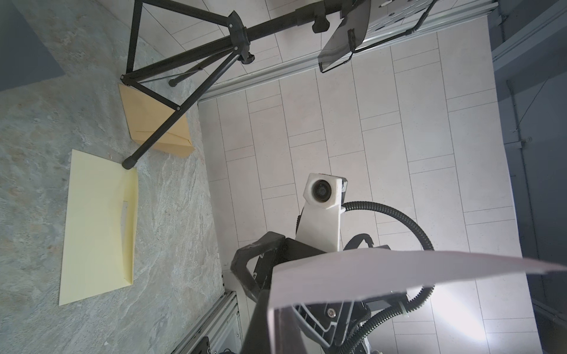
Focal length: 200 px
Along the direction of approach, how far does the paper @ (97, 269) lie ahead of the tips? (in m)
0.169m
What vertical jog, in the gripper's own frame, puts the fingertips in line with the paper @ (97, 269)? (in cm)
17.3cm down
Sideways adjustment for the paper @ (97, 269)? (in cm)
29.2cm to the left
